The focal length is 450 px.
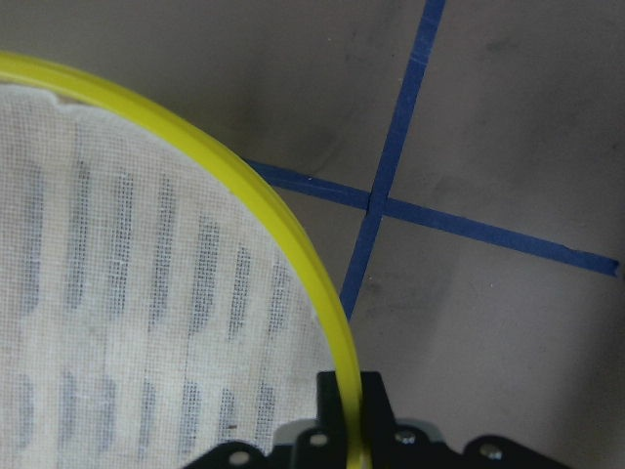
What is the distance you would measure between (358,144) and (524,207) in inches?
4.06

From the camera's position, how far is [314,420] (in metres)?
0.13

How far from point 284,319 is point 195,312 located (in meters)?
0.03

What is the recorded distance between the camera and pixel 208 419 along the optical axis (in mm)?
168

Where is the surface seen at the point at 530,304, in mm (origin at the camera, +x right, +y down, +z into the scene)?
(127, 44, 270)

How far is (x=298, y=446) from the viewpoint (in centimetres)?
11.1

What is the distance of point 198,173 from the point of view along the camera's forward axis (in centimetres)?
14.5

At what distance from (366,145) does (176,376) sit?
14.7 cm

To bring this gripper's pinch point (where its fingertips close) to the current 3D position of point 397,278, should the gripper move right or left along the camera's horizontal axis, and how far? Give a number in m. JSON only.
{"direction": "right", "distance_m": 0.035}

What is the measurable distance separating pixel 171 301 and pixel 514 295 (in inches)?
7.87

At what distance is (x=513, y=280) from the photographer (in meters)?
0.27

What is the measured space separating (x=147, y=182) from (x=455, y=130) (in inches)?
6.58

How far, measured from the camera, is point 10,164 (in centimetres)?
14.4

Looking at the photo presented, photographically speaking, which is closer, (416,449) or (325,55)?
(416,449)

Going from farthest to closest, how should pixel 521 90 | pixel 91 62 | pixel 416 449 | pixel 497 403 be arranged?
pixel 497 403
pixel 521 90
pixel 91 62
pixel 416 449

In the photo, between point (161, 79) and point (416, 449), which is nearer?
point (416, 449)

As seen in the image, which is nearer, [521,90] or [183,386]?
[183,386]

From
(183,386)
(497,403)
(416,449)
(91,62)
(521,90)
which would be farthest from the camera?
(497,403)

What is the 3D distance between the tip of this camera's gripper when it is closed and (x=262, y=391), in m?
0.03

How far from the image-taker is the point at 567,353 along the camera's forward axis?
0.28 metres

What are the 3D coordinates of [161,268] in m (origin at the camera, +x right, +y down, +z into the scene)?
(-0.055, 0.013, 0.157)

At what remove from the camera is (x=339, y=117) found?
0.24m

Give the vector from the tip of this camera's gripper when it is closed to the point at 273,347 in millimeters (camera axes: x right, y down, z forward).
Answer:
(-27, -19, 1)

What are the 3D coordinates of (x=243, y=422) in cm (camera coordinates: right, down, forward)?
(-2.8, 7.1, 16.8)

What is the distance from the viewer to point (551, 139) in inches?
9.90

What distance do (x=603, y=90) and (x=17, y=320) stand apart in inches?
11.79

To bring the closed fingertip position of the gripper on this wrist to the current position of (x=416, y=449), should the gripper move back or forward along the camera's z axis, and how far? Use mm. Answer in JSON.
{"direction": "back", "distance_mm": 52}
